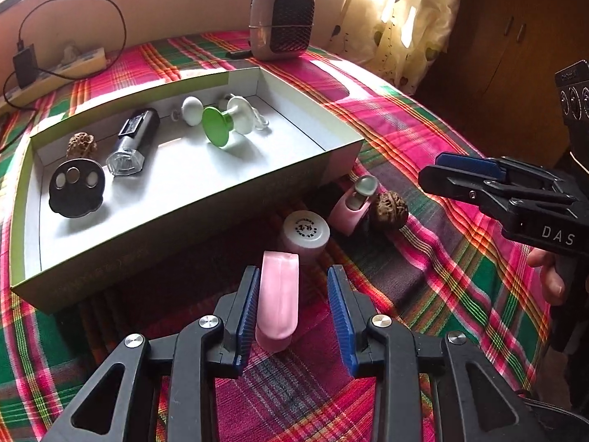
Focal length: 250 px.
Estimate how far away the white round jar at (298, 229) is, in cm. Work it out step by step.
Real span ≈ 2.7 cm
Endpoints: (285, 218), (323, 250)
Apparent span = √((323 − 285)² + (250 − 218)²) = 50 px
Depth = focal length × real span ÷ apparent span = 250 × 2.7 ÷ 50 = 13.5 cm
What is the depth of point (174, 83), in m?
0.193
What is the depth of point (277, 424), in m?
0.087
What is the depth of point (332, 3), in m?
0.582
